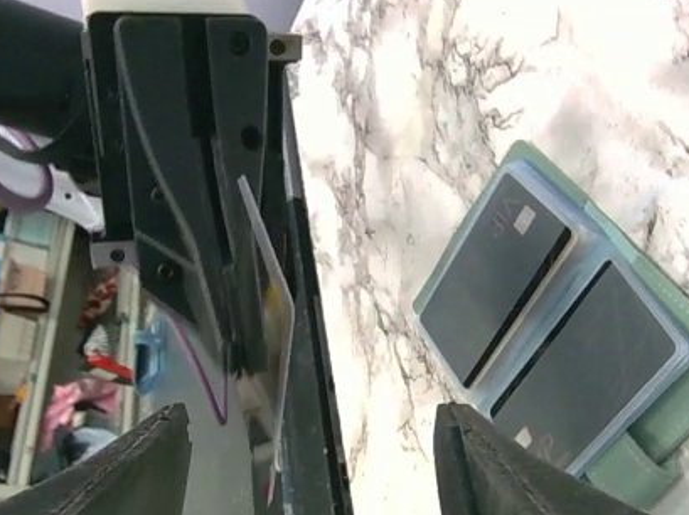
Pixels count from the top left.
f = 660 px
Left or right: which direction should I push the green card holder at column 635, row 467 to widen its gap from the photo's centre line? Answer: right
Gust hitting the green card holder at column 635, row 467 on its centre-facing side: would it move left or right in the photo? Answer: right
